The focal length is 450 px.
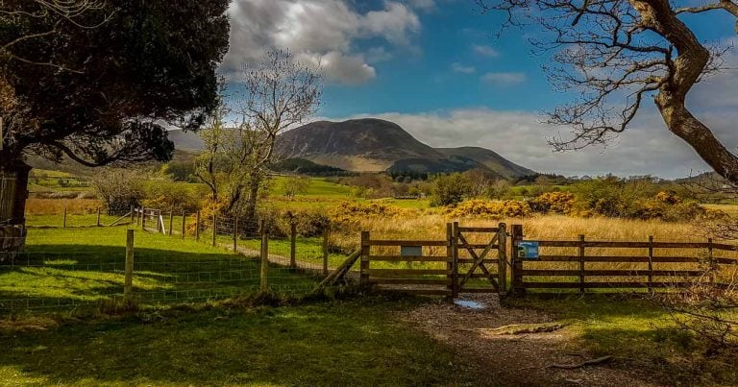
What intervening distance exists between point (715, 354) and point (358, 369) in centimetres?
583

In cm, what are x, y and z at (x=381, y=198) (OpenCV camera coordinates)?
(203, 75, 7006)

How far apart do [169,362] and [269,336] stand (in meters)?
1.91

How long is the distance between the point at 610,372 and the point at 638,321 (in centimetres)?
375

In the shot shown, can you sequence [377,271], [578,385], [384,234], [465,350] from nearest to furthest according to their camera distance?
[578,385], [465,350], [377,271], [384,234]

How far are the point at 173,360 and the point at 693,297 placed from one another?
747cm

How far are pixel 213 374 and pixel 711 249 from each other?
1419 centimetres

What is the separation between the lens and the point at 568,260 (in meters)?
12.8

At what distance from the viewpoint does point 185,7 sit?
48.3 feet

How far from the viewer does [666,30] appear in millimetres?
6754

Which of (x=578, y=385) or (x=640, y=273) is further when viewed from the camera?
(x=640, y=273)

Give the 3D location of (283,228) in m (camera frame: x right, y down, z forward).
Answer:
(-5.37, 2.18, 28.22)

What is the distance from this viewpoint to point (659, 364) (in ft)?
23.6

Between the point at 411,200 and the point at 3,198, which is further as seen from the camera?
the point at 411,200

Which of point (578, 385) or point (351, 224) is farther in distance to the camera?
point (351, 224)

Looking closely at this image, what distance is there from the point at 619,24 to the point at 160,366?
905 cm

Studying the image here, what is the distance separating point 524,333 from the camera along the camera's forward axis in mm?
9078

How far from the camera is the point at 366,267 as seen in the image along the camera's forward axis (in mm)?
11898

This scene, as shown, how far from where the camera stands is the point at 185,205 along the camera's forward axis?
4431cm

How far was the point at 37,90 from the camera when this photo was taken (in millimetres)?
13555

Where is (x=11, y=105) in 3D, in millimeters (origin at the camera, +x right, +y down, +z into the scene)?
(-9947, -2457, 12430)

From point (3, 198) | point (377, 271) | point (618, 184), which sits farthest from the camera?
point (618, 184)

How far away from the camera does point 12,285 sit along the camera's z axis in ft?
37.9
